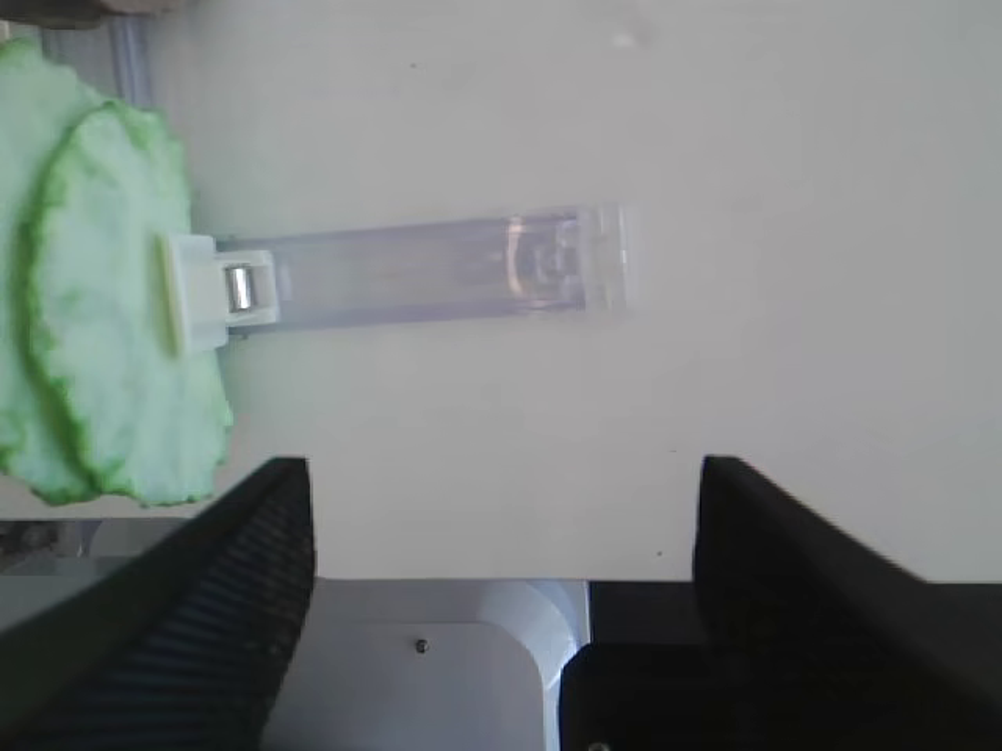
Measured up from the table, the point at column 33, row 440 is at 10.7 centimeters.
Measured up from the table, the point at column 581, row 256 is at 0.0 centimeters.
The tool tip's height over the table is 15.0 centimeters.
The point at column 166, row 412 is 6.0 centimeters above the table.
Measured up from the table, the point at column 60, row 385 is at 10.5 centimeters.
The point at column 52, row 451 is 10.2 centimeters above the table.
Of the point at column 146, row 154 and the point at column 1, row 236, the point at column 146, row 154 is lower.
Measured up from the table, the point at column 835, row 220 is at 0.0 centimeters.
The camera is 26.7 centimeters above the table.
